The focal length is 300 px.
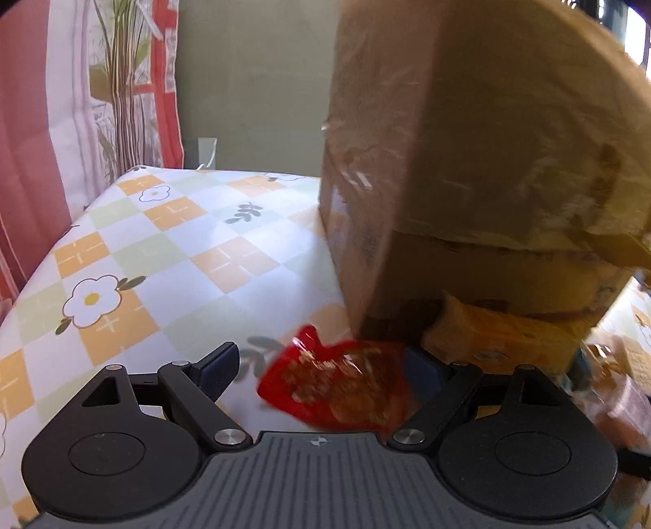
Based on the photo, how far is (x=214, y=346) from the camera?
0.18 meters

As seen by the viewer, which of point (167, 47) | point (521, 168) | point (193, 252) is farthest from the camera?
point (167, 47)

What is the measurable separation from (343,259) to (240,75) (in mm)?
1206

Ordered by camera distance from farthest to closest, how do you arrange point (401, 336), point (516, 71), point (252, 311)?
point (252, 311) → point (401, 336) → point (516, 71)

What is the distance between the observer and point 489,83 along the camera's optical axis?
0.09m

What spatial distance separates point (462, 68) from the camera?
0.271 ft

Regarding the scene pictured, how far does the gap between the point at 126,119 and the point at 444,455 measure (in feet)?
1.85

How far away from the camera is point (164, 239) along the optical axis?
0.26 metres

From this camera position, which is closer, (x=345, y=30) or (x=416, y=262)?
(x=416, y=262)

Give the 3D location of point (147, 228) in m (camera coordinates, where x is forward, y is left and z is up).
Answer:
(0.268, 0.172, 0.047)

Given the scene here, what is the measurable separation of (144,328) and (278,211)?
7.38 inches

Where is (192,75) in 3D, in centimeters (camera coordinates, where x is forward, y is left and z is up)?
(98.7, 53.0, 83.1)

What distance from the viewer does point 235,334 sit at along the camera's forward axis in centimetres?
19.2

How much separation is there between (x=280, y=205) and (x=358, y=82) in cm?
18.1

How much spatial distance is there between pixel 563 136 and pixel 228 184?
34.7 centimetres

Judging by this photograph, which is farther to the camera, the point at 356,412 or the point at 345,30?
the point at 345,30

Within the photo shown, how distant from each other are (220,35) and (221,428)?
1.36m

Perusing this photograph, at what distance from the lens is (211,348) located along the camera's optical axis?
0.594 feet

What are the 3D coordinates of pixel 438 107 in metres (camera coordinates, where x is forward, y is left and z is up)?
(0.095, -0.044, 0.063)

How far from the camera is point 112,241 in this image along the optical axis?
0.24 m

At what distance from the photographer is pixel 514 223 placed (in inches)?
5.03

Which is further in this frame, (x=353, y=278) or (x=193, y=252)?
(x=193, y=252)

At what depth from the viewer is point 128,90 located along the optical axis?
0.36 metres
